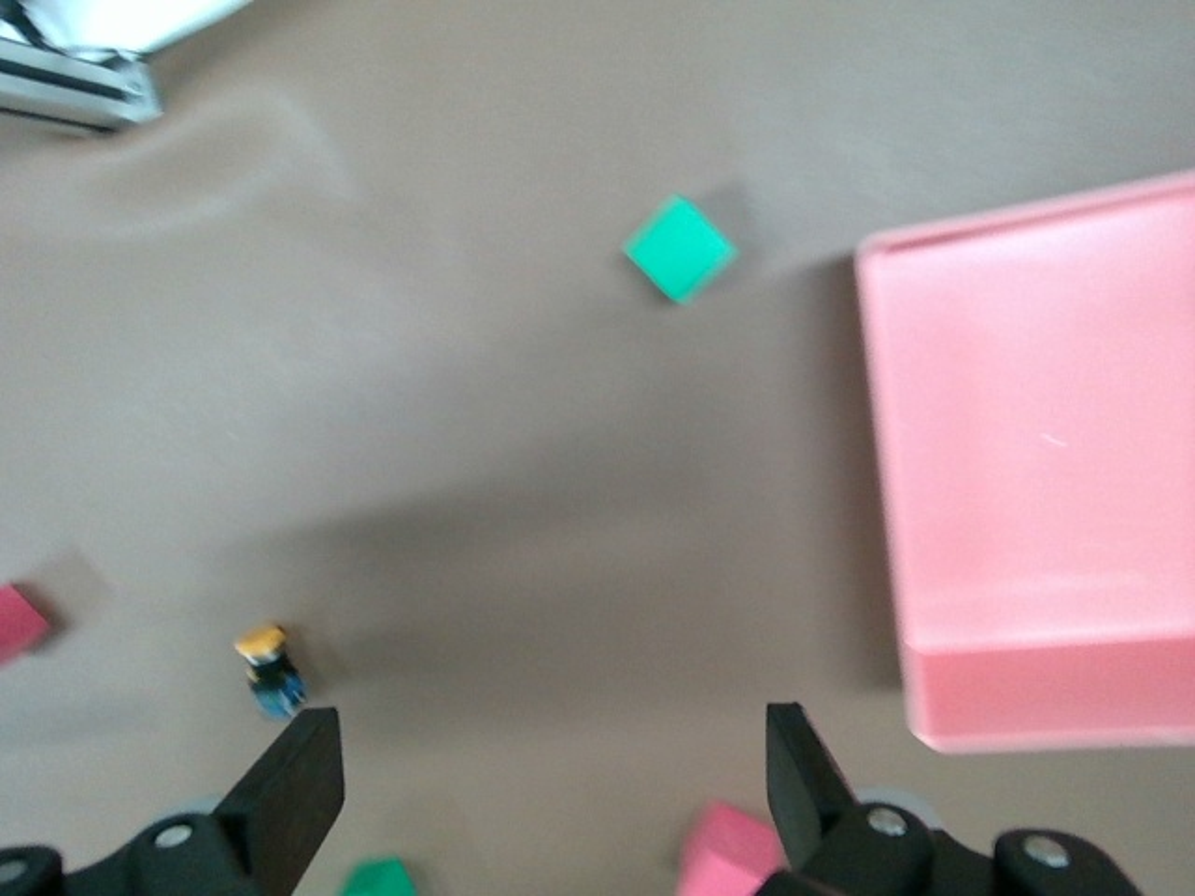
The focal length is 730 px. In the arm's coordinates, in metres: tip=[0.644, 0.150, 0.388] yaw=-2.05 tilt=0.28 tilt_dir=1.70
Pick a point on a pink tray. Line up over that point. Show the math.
Pink tray: at (1031, 331)
Where the gripper would land: (702, 391)
Offset right in the picture ≈ 0.214 m
Offset up in the picture ≈ 0.047 m
Picture right, in the arm's axes = (cos(yaw), sin(yaw)) = (cos(-2.05), sin(-2.05)) = (-0.461, -0.887)
Picture up, in the arm's axes = (-sin(yaw), cos(yaw)) = (0.887, -0.461)
Move = offset right × picture right + offset up × picture up = 0.214 × (-0.461, -0.887) + 0.047 × (0.887, -0.461) = (-0.057, -0.211) m
Goal = tip + move = (0.644, 0.150) + (-0.057, -0.211) = (0.587, -0.061) m
Length of the move = √((-0.057)² + (-0.211)²) = 0.219 m
Lined up before the move (within 0.02 m)? 0.219 ≥ 0.02, so no
